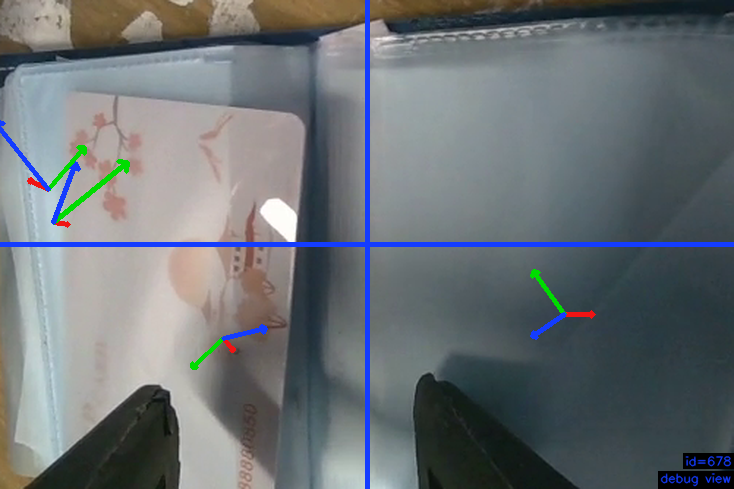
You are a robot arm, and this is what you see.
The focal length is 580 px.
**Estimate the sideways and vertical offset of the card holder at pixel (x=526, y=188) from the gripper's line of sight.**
1.3 in to the right / 1.5 in up.

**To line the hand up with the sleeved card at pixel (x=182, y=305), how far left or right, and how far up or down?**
0.8 in to the left / 0.5 in up.

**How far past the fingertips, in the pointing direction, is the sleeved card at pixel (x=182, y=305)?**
0.6 in.

